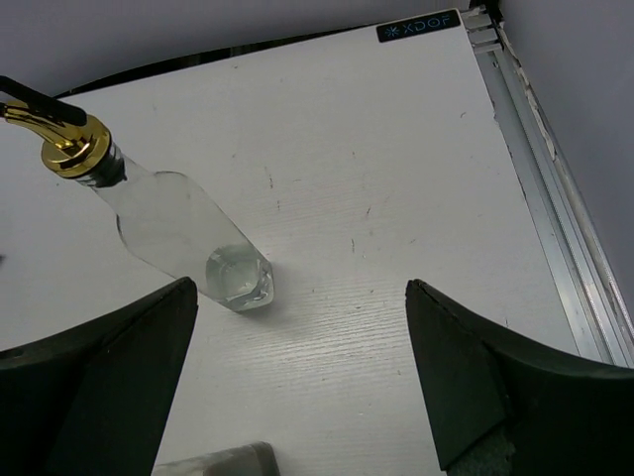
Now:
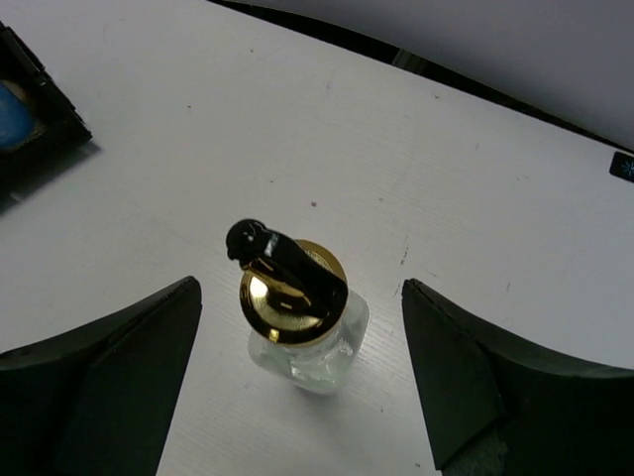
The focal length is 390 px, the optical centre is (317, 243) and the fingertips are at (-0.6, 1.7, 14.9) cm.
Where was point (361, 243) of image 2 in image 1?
[235, 192]
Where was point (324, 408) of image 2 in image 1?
[266, 316]
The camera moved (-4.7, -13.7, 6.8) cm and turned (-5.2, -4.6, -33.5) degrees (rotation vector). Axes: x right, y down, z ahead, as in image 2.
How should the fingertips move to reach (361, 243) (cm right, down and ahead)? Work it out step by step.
In image 1: (235, 192)
Lens distortion: small
Without the rotation = (235, 192) rotated by (5.2, 4.6, 33.5) degrees = (316, 130)
Parallax in y = 130 - 243 = -113 px
Pixels from centre = 130 - 243 = -113 px
Depth = (focal length * move down - pixels from centre * move ahead) / parallax = (390 * (-13.7) - (-113) * 6.8) / (-113) = (-5343 - (-768.4)) / (-113) = -4574.6 / (-113) = 40.5 cm
Right of the camera = (x - centre x) * depth / focal length = (361 - 317) * 40.5 / 390 = 4.6 cm
Down from the camera = (y - centre y) * depth / focal length = (243 - 243) * 40.5 / 390 = 0.0 cm
From the fingertips = (right, down, depth) - fingertips = (4.6, 0.0, 40.5) - (-0.6, 1.7, 14.9) = (5.2, -1.7, 25.6) cm
Between the fingers? no
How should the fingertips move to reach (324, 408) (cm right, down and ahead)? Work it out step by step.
In image 1: (266, 316)
Lens distortion: small
Without the rotation = (266, 316) rotated by (5.2, 4.6, 33.5) degrees = (275, 251)
Parallax in y = 251 - 408 = -157 px
Pixels from centre = 251 - 243 = 8 px
Depth = (focal length * move down - pixels from centre * move ahead) / parallax = (390 * (-13.7) - 8 * 6.8) / (-157) = (-5343 - 54.4) / (-157) = -5397.4 / (-157) = 34.4 cm
Right of the camera = (x - centre x) * depth / focal length = (324 - 317) * 34.4 / 390 = 0.6 cm
Down from the camera = (y - centre y) * depth / focal length = (408 - 243) * 34.4 / 390 = 14.6 cm
From the fingertips = (right, down, depth) - fingertips = (0.6, 14.6, 34.4) - (-0.6, 1.7, 14.9) = (1.2, 12.9, 19.5) cm
Between the fingers? no
